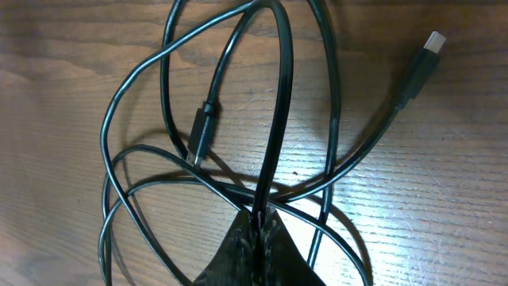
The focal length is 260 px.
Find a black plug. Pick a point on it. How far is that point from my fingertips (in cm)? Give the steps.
Where the fingertips would meet: pixel (251, 236), depth ~ 9.5 cm
Black plug: pixel (205, 120), depth ~ 15.7 cm
Forward = object depth - fingertip depth = 15.7 - 9.5 = 6.2 cm
Right of the fingertips ~ -2.8 cm
Down from the fingertips ~ -4.8 cm
Straight-line distance = sqrt(forward**2 + right**2 + down**2) = sqrt(6.2**2 + (-2.8)**2 + (-4.8)**2) = 8.3 cm
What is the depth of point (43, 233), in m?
0.274
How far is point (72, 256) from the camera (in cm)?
26.1
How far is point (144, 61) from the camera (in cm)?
16.5
